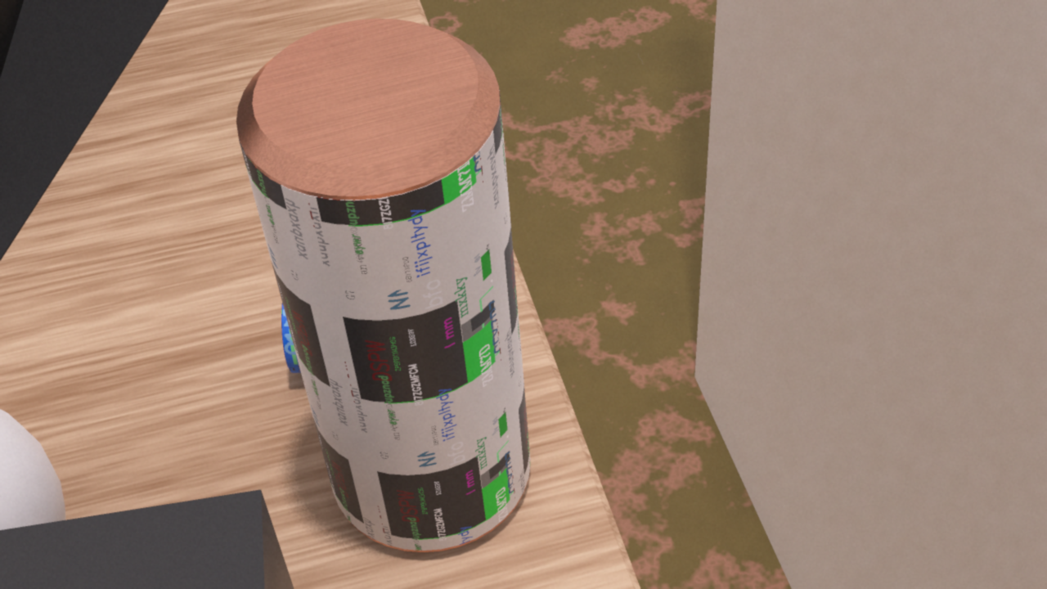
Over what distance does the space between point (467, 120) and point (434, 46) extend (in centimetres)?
2.4

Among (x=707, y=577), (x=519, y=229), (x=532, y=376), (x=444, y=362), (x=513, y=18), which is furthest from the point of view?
(x=513, y=18)

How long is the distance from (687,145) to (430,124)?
4.835 feet

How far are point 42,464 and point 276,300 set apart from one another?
105 mm

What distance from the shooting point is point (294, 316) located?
0.311 metres

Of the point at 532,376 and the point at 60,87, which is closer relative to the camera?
the point at 532,376

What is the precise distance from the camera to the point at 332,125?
0.278m

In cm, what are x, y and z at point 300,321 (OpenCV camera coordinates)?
(-4.8, 0.6, 31.0)

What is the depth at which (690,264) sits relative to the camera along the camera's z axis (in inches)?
62.88

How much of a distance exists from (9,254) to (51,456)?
0.084 metres

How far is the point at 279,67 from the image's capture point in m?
0.291

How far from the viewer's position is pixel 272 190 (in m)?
0.278

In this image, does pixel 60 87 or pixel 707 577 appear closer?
pixel 60 87

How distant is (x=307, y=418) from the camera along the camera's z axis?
400 mm

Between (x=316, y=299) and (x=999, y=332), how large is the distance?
0.582 meters

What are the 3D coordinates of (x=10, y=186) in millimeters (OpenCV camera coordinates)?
(-168, -35, 469)

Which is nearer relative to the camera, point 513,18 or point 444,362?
point 444,362

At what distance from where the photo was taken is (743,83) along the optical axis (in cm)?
111.9

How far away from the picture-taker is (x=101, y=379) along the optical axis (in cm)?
41.3

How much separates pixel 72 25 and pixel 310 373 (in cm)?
25.8

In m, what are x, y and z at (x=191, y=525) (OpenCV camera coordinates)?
(-0.070, 0.049, 0.303)

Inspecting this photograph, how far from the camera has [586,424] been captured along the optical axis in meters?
1.458

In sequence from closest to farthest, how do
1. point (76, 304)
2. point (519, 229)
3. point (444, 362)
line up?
1. point (444, 362)
2. point (76, 304)
3. point (519, 229)
